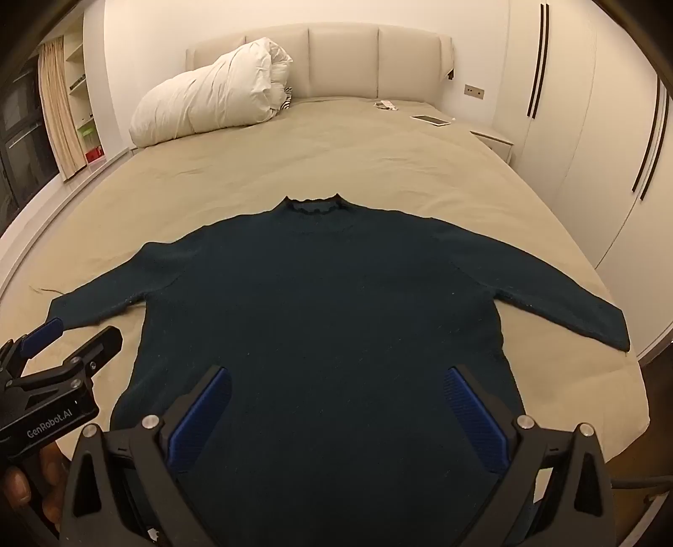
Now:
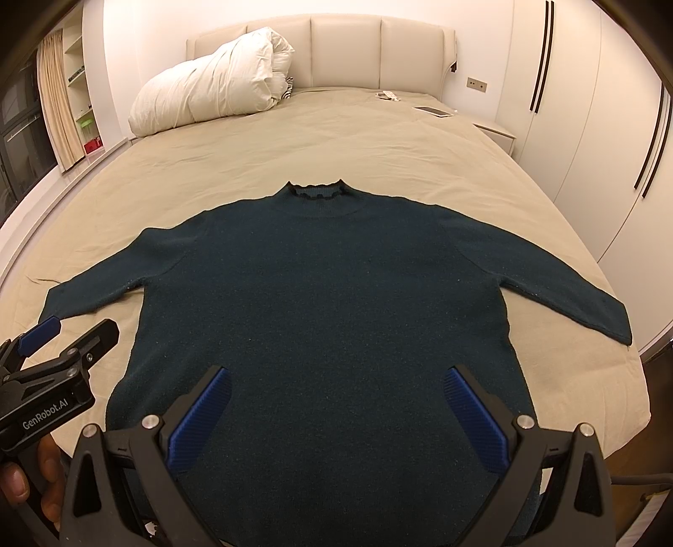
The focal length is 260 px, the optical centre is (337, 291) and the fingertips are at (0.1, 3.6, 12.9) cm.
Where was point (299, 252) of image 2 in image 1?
[296, 269]
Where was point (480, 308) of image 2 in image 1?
[473, 321]
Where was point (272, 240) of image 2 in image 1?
[270, 256]
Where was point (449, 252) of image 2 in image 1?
[444, 266]
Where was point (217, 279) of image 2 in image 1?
[217, 294]
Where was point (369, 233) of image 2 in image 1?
[364, 249]
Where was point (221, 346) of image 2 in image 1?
[221, 359]
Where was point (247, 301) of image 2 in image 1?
[247, 317]
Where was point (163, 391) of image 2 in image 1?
[166, 404]
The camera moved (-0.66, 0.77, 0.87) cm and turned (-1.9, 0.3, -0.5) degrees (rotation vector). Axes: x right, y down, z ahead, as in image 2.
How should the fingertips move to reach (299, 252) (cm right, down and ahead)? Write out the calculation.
In image 1: (296, 269)
Lens distortion: small
With the camera's turn undone = (296, 269) rotated by (1.9, -0.3, 0.5) degrees = (295, 260)
Shift in y = 260 - 252 = 8 px, too small to triangulate
Depth by eye ≈ 32.1 cm
Right of the camera = (x - centre x) × depth / focal length = (299 - 337) × 32.1 / 260 = -4.7 cm
Down from the camera = (y - centre y) × depth / focal length = (252 - 291) × 32.1 / 260 = -4.8 cm
From the fingertips = (right, down, depth) - fingertips = (-4.7, -4.8, 32.1) - (0.1, 3.6, 12.9) = (-4.8, -8.4, 19.2) cm
Between the fingers? no
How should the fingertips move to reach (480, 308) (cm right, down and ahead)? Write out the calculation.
In image 1: (473, 321)
Lens distortion: too large to triangulate
Depth by eye ≈ 27.4 cm
Right of the camera ≈ 17.0 cm
Down from the camera ≈ 2.0 cm
From the fingertips = (right, down, depth) - fingertips = (17.0, 2.0, 27.4) - (0.1, 3.6, 12.9) = (16.9, -1.6, 14.5) cm
Between the fingers? no
